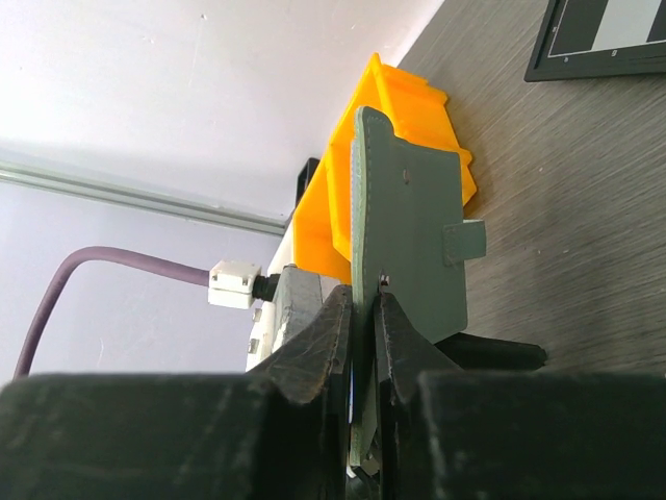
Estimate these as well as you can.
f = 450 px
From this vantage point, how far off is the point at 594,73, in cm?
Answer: 24.3cm
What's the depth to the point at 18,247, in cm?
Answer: 84.0cm
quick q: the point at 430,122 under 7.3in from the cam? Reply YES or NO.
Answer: NO
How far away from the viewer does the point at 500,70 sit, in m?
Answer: 0.361m
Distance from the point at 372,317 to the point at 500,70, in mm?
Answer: 314mm
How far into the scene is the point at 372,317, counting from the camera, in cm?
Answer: 12.8cm
